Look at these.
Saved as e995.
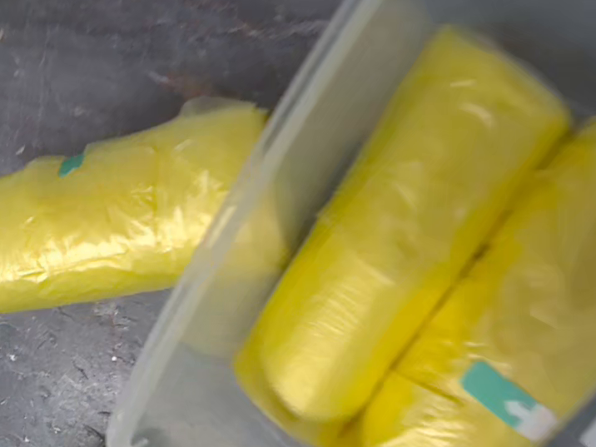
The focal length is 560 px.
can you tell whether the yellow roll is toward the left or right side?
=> right
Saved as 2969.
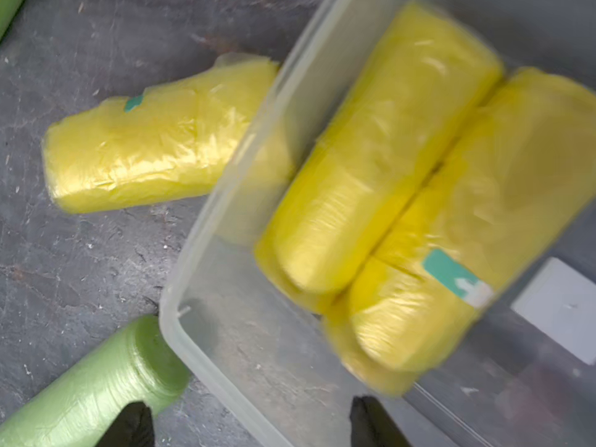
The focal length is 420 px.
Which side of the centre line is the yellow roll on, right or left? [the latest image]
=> right
